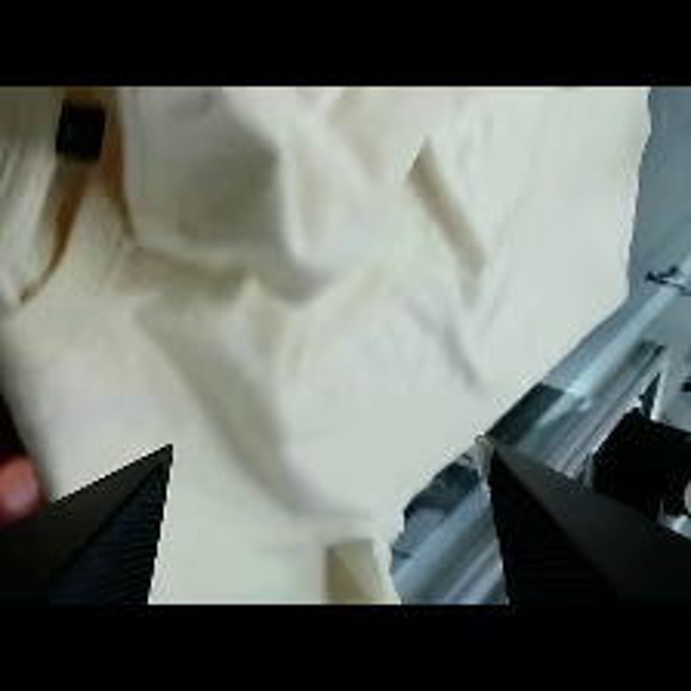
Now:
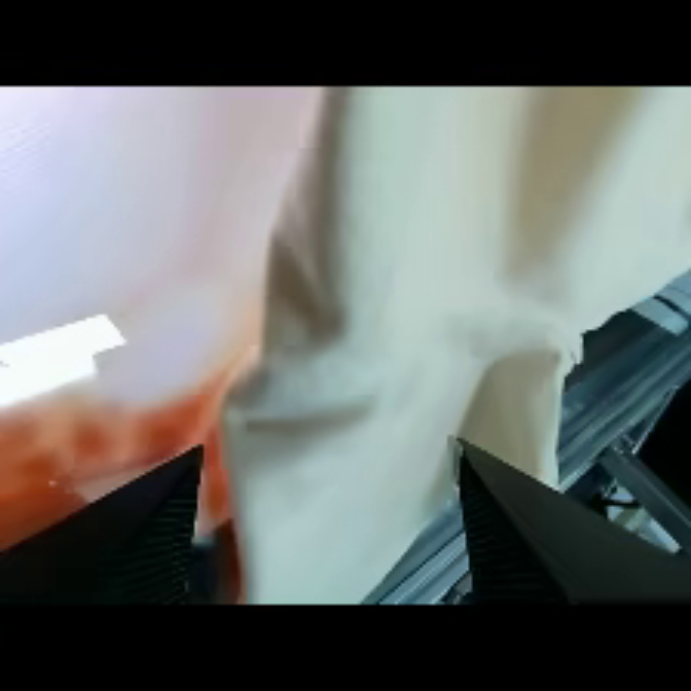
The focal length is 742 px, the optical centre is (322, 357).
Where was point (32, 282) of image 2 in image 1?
out of view
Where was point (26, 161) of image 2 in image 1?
out of view
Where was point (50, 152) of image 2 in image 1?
out of view
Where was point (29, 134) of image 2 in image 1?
out of view
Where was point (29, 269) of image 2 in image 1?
out of view
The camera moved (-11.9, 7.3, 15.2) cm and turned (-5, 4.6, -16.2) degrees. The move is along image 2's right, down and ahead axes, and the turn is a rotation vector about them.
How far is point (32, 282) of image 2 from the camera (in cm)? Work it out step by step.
In image 1: out of view, so can't triangulate
Depth ≈ 12.5 cm
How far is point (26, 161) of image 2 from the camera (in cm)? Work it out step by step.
In image 1: out of view, so can't triangulate
Depth ≈ 11.2 cm
